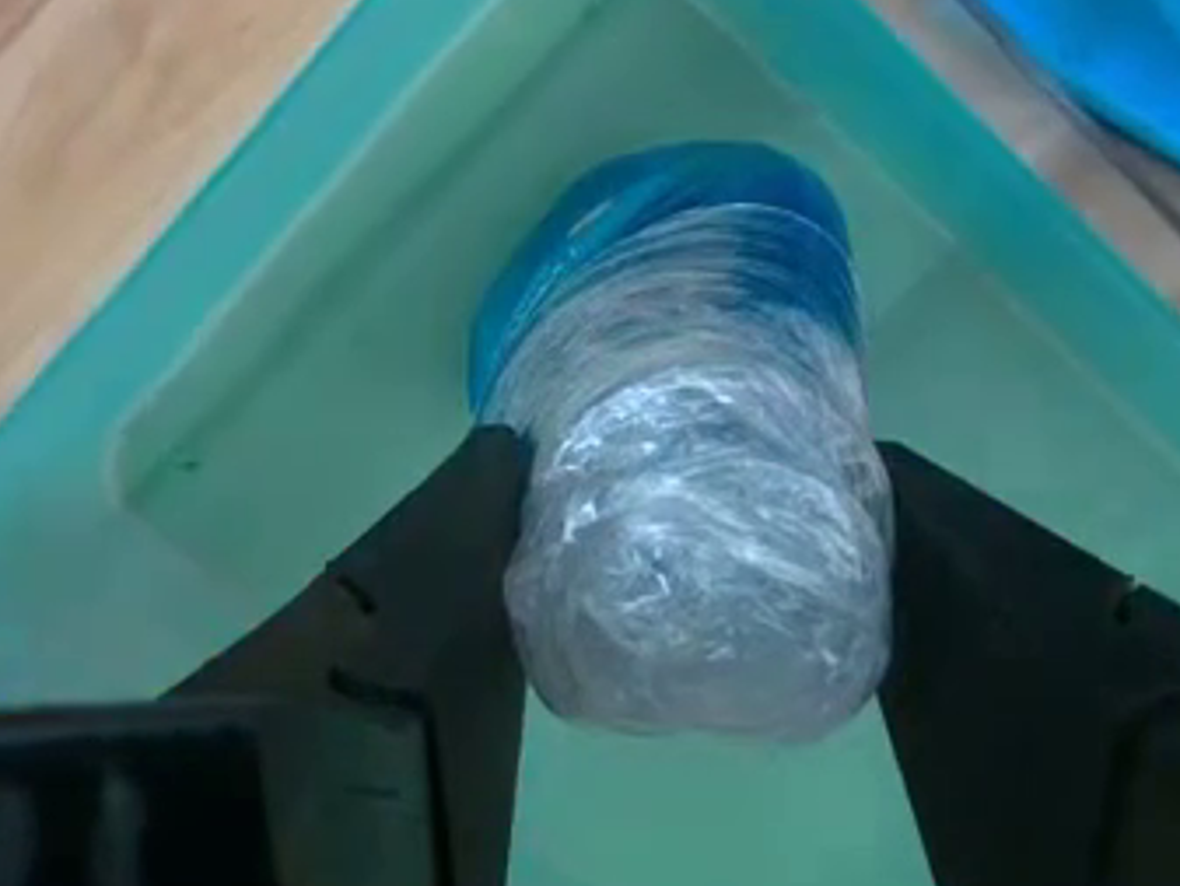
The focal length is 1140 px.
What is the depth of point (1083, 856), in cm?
6.5
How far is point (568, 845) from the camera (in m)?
0.276
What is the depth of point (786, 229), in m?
0.133
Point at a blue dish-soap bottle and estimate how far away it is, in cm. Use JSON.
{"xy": [684, 474], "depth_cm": 8.8}
